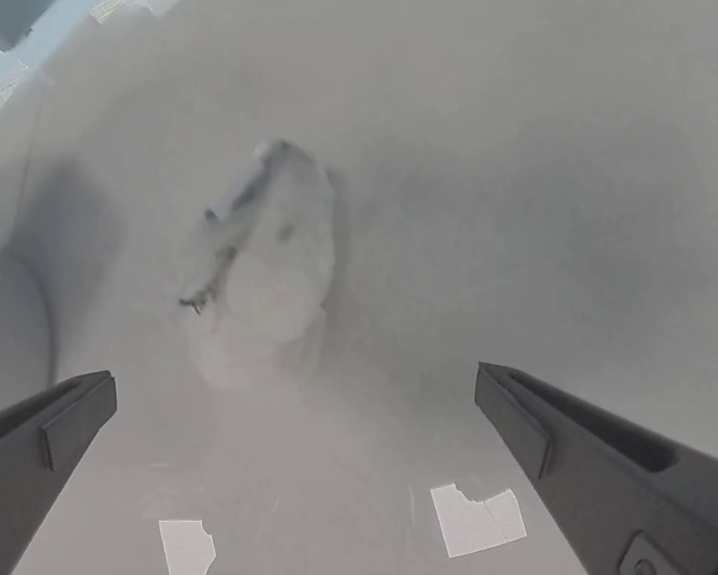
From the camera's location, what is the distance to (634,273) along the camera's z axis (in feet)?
0.539

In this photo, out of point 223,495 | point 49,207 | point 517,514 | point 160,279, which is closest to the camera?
point 517,514

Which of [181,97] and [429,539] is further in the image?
[181,97]

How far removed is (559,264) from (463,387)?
0.069 meters

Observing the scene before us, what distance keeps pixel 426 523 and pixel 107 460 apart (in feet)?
0.591

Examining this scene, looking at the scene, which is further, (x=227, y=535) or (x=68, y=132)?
(x=68, y=132)

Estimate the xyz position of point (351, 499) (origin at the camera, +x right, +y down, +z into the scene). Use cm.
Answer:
(-0.1, 9.6, 17.4)

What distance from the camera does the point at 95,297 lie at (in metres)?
0.232

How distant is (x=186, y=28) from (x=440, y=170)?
0.264 meters

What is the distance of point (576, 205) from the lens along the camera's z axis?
176 millimetres

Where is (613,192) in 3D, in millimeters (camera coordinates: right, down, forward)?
(125, -40, 172)

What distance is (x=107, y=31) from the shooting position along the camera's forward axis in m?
0.305

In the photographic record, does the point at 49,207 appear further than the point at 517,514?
Yes

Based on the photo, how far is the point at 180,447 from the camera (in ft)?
0.644

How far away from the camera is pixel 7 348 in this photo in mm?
188

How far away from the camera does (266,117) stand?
228mm

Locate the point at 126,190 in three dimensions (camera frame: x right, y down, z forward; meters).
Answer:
(-0.168, -0.064, 0.246)

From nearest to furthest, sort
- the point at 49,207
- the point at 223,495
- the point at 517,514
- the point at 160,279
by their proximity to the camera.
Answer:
the point at 517,514 → the point at 223,495 → the point at 160,279 → the point at 49,207

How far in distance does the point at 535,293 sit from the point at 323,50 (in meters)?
0.197

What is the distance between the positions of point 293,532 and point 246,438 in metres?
0.051

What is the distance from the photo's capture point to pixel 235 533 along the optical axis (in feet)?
0.593

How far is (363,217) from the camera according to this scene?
200 millimetres

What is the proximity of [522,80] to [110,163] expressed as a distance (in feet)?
0.978
